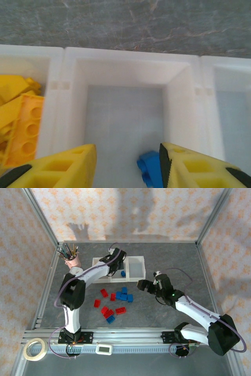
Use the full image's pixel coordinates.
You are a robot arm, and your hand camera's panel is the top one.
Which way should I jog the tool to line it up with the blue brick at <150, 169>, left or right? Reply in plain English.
My answer: right.
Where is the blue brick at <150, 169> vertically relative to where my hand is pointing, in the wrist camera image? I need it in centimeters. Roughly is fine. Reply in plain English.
That's 6 cm down, gripper frame.
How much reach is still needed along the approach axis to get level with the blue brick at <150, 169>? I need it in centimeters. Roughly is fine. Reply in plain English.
4 cm along the approach axis.
